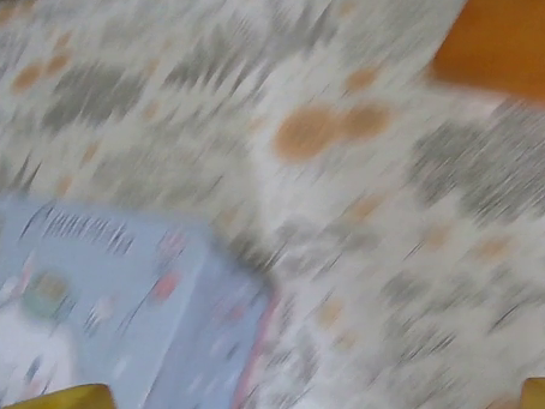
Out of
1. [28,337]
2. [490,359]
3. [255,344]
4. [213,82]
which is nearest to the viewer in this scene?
[490,359]

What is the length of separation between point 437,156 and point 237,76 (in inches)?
7.29

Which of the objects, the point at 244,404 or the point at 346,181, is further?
the point at 346,181

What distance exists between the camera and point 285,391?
0.236m

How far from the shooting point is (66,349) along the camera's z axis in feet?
0.694

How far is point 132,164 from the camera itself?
0.381 m

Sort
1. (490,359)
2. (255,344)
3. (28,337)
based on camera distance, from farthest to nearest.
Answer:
(255,344) → (28,337) → (490,359)

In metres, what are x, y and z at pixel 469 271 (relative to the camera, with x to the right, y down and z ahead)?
(0.099, 0.034, 0.227)

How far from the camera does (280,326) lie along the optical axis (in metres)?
0.256

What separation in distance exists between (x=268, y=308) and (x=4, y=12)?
613 mm

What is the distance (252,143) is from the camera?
338 millimetres

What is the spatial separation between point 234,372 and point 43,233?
0.412 feet

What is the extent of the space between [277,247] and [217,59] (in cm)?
19.9

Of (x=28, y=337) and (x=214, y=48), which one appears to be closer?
(x=28, y=337)

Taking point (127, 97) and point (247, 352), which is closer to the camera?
point (247, 352)

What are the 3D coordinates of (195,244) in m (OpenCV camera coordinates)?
(-0.034, 0.018, 0.210)

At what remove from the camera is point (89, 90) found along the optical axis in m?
0.466

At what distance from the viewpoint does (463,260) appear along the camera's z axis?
23.1 cm

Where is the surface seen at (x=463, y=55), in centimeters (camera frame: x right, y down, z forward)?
(11.5, -9.0, 27.7)

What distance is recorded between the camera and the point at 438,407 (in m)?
0.202

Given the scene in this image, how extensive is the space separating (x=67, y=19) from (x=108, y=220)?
0.422 meters

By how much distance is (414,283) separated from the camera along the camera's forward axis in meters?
0.236

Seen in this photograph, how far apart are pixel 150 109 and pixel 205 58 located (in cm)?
6.5
